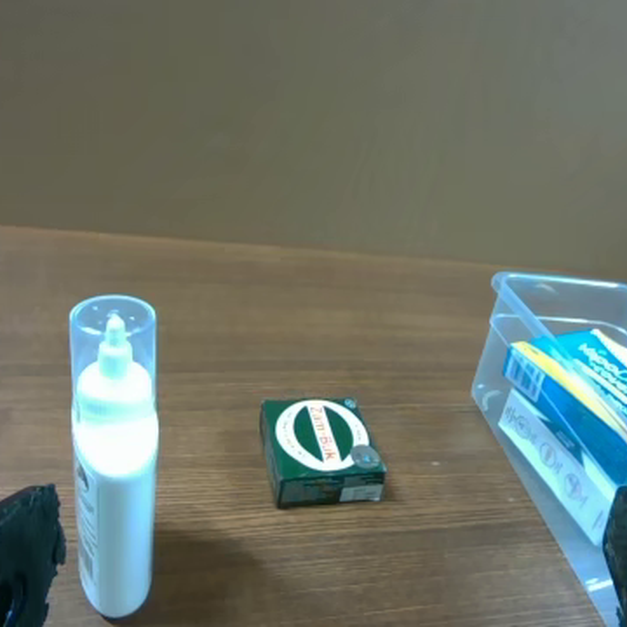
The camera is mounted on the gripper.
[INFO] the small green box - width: 0.063 meters
